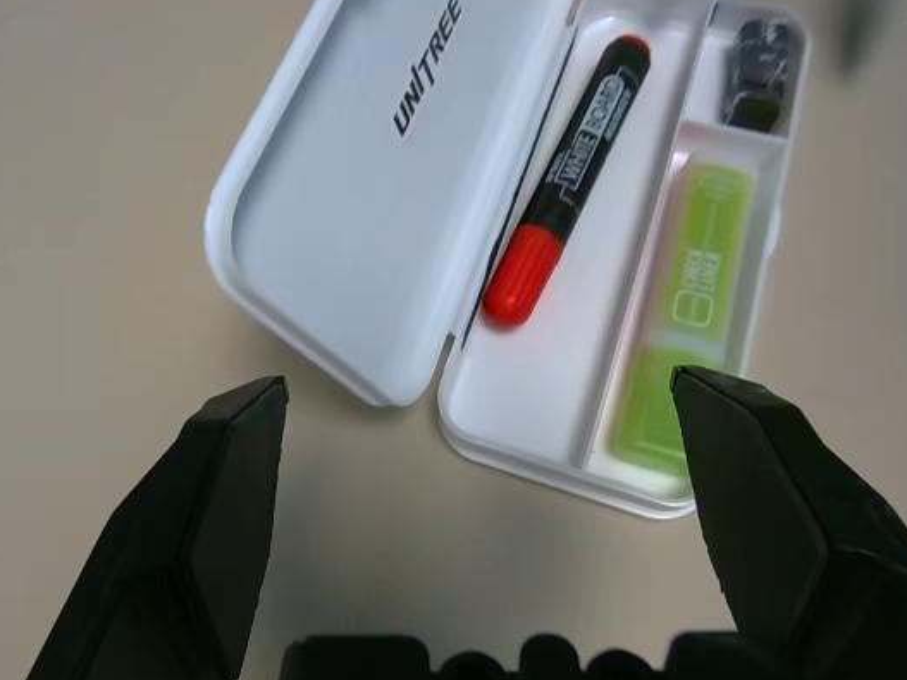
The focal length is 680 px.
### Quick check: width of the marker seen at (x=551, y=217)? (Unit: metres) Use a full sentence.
In reality, the marker seen at (x=551, y=217) is 0.016 m wide.

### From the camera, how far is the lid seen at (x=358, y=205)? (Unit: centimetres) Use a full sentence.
Relative to the camera, the lid seen at (x=358, y=205) sits at a depth of 18.3 cm.

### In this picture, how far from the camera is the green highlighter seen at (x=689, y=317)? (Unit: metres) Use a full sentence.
The green highlighter seen at (x=689, y=317) sits 0.211 m from the camera.

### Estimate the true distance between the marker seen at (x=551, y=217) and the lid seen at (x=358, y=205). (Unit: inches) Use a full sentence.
Measured in 3D, the distance from the marker seen at (x=551, y=217) to the lid seen at (x=358, y=205) is 2.8 in.

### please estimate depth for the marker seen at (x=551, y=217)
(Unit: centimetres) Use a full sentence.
From the lens, the marker seen at (x=551, y=217) is about 22.3 cm away.

